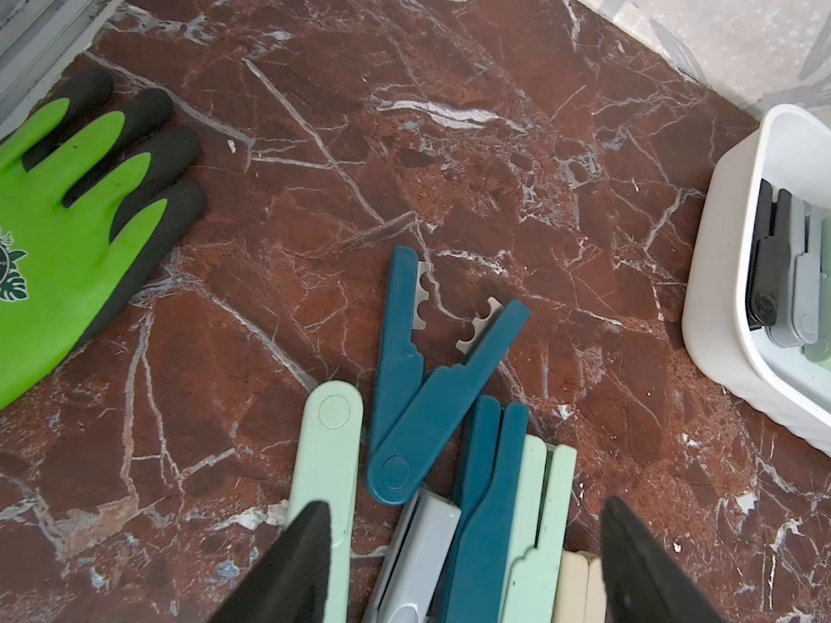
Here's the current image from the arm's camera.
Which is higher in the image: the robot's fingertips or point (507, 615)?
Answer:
The robot's fingertips.
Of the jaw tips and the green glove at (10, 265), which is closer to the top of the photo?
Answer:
The green glove at (10, 265).
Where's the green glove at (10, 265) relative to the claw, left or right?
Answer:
Left.
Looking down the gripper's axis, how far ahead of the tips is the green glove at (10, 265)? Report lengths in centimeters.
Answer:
13.1 centimeters.
